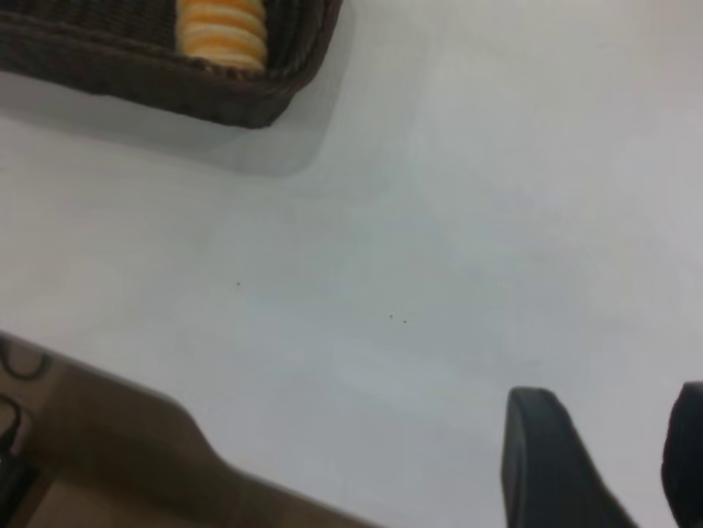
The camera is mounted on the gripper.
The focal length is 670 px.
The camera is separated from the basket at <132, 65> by 41.2 cm.
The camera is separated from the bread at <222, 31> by 46.1 cm.
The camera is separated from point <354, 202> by 48.3 cm.
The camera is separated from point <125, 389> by 41.3 cm.
